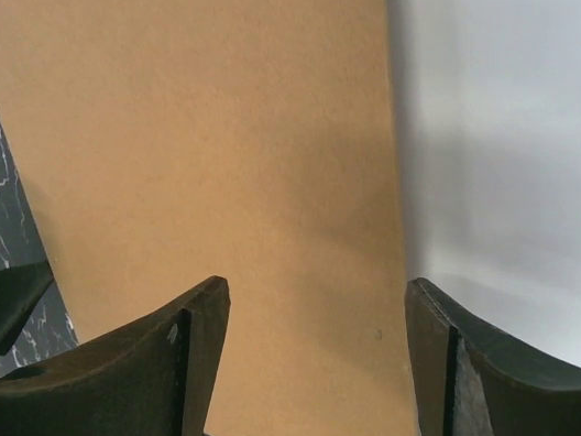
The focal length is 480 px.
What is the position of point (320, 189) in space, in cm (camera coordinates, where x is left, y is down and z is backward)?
(-1.3, -1.1, -19.3)

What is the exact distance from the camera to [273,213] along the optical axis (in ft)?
0.70

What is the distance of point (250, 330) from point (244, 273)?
0.03 m

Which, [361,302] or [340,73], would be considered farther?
[361,302]

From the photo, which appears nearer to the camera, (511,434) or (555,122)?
(511,434)

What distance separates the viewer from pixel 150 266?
0.29m

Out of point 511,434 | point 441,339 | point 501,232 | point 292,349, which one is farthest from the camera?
point 292,349

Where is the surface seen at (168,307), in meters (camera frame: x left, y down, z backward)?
(0.029, 0.022, -0.117)

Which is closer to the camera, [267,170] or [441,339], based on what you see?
[441,339]

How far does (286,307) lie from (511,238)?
0.355 feet

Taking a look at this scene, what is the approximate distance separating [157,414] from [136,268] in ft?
0.73

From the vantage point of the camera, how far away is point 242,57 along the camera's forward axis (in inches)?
7.71

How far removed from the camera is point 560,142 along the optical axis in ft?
0.47

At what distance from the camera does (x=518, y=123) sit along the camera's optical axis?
150mm

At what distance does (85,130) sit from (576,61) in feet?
0.82

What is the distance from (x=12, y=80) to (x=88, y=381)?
30.5cm

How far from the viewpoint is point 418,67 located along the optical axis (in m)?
0.16

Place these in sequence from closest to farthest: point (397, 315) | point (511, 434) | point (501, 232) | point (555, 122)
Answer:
point (511, 434) < point (555, 122) < point (501, 232) < point (397, 315)

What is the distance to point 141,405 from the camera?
0.09m

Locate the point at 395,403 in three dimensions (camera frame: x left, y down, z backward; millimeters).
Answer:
(-46, 82, -204)

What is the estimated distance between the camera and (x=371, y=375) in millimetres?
208

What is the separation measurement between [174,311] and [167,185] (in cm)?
15.1

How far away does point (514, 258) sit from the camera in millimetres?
166
